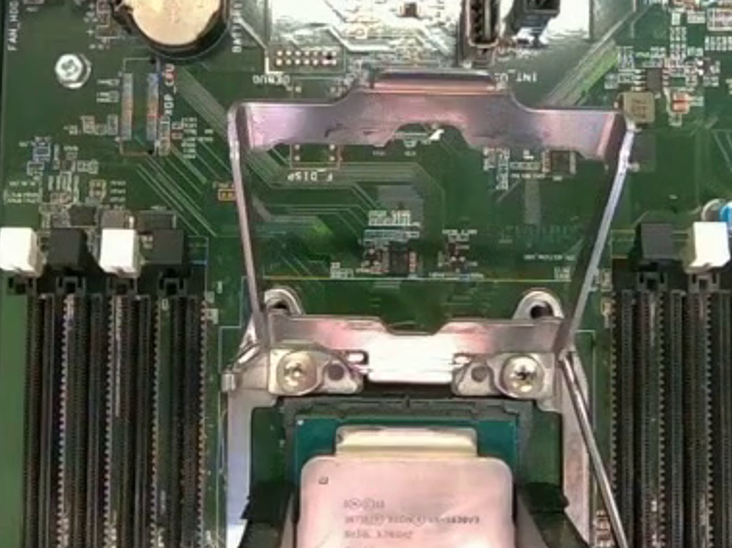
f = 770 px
For this image, is the spot at (x=458, y=342) less than 3.2 inches away from the camera? (yes/no) no
What's the distance from my viewpoint to the cpu cover at pixel (x=431, y=112), in inches? Leave out the unit. 6.3
I want to know how far the spot at (x=331, y=274) is from the cpu cover at pixel (x=431, y=112). Use inches. Leave out the unit. 1.6
